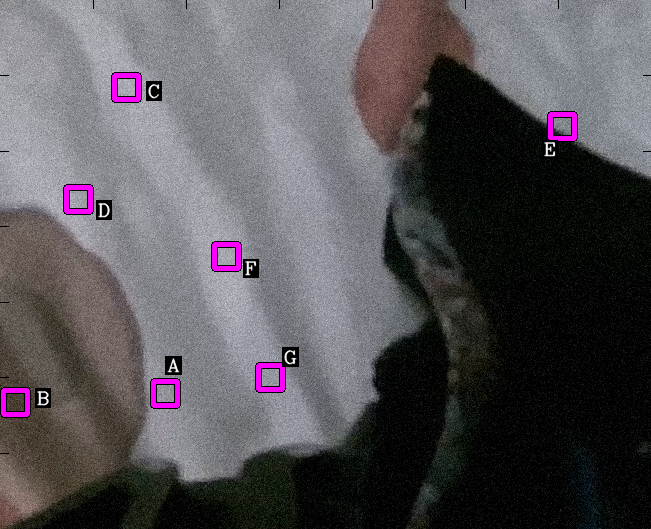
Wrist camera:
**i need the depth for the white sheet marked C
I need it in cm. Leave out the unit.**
19.8

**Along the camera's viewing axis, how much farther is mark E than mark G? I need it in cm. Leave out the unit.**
7.2

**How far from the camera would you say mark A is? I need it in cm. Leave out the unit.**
17.1

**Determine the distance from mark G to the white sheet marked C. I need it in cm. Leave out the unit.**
9.6

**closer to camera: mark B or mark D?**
mark B

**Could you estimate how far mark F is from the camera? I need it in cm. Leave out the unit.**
19.1

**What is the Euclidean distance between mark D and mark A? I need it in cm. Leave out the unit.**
5.8

